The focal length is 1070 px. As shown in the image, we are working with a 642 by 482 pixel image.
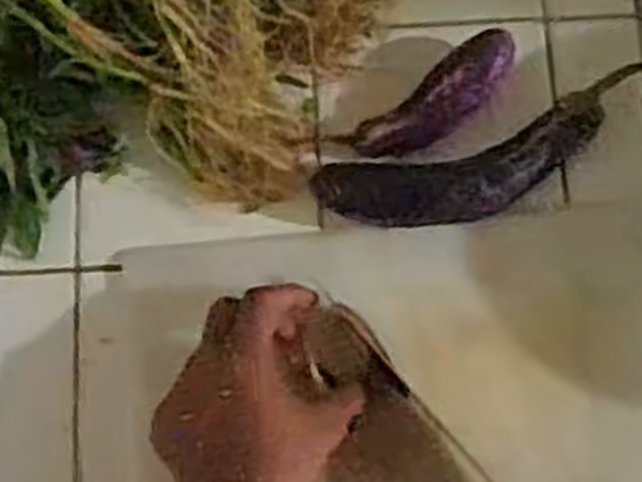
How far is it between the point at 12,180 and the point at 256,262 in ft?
0.53

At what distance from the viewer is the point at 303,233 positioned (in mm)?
676

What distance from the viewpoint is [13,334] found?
652mm

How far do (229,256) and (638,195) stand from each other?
0.26 metres

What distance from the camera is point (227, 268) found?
67.0 centimetres

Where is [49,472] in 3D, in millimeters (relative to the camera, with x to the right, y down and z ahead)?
(-164, 139, 638)

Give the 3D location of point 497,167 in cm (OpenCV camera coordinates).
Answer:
(11.1, -4.6, 67.5)

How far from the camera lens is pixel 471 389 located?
25.91 inches

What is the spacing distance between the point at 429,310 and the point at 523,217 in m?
0.08

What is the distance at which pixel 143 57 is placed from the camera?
634 millimetres

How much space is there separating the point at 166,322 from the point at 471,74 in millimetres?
245

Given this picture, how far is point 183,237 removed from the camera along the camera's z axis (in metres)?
0.67

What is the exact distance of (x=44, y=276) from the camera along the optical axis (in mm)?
658

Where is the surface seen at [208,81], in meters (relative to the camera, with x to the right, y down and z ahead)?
(-0.067, -0.094, 0.629)

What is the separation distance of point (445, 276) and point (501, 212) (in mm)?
53

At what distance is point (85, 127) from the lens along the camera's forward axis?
66.9 centimetres

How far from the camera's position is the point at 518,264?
2.226ft

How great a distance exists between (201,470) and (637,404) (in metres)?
0.27
